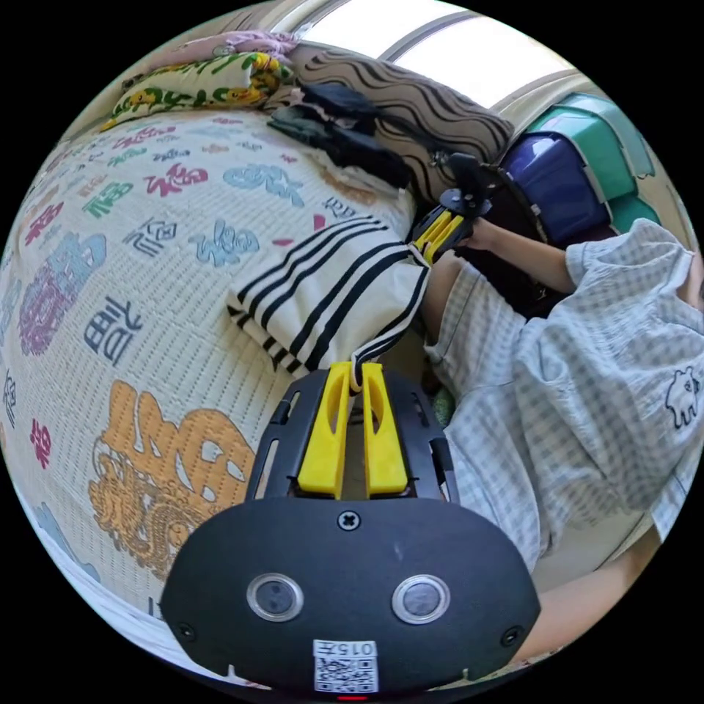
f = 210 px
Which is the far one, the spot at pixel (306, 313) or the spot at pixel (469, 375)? the spot at pixel (469, 375)
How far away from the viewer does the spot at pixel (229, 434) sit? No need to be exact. 17 centimeters
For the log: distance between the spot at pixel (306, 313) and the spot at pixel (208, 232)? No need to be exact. 22 centimeters
